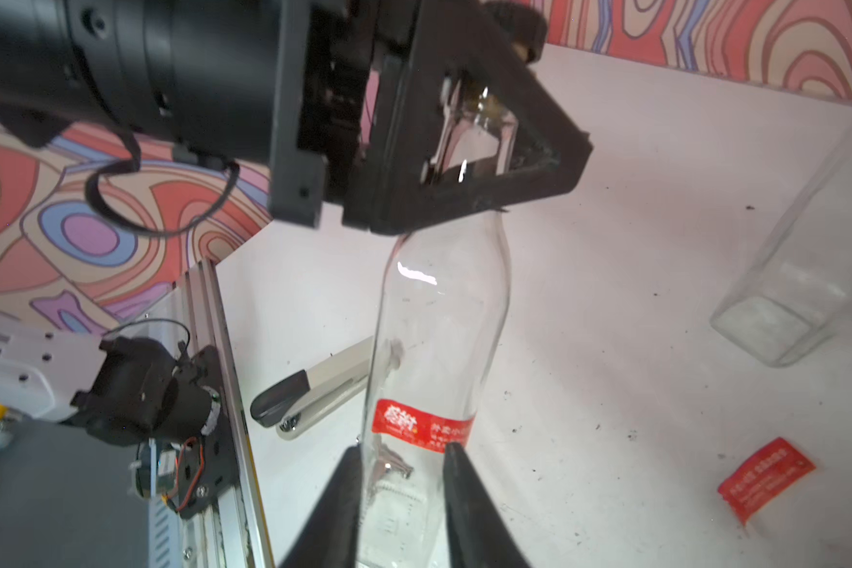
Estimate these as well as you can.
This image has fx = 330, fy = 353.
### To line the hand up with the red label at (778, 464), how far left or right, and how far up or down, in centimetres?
25.2 cm to the right; 11.6 cm down

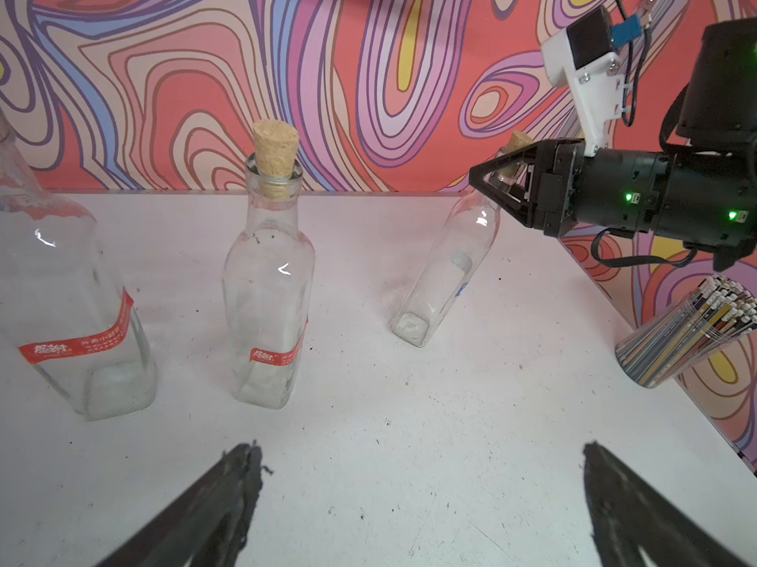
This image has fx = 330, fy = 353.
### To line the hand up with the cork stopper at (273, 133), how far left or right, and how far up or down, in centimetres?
7.2 cm to the left; 7.3 cm up

